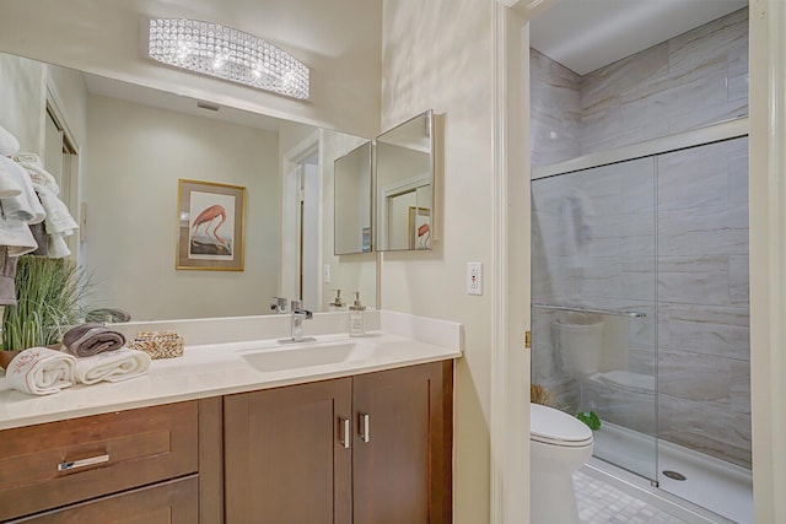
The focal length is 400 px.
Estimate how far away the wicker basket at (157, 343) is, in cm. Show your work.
Opposite edges: (131, 345), (184, 345)
Actual span ≈ 17.8 cm
Apparent span = 184 - 131 = 53 px
Depth = focal length * actual span / apparent span = 400 * 17.8 / 53 = 134.3 cm
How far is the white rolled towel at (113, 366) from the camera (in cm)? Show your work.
Opposite edges: (76, 376), (150, 357)
Actual span ≈ 19.6 cm
Apparent span = sqrt((150 - 76)^2 + (376 - 357)^2) = 76 px
Depth = focal length * actual span / apparent span = 400 * 19.6 / 76 = 103.2 cm
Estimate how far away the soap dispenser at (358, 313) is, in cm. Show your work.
Opposite edges: (357, 291), (357, 336)
Actual span ≈ 20.1 cm
Apparent span = 336 - 291 = 45 px
Depth = focal length * actual span / apparent span = 400 * 20.1 / 45 = 178.7 cm
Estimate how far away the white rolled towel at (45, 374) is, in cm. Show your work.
Opposite edges: (5, 371), (76, 371)
Actual span ≈ 16.2 cm
Apparent span = 76 - 5 = 71 px
Depth = focal length * actual span / apparent span = 400 * 16.2 / 71 = 91.3 cm
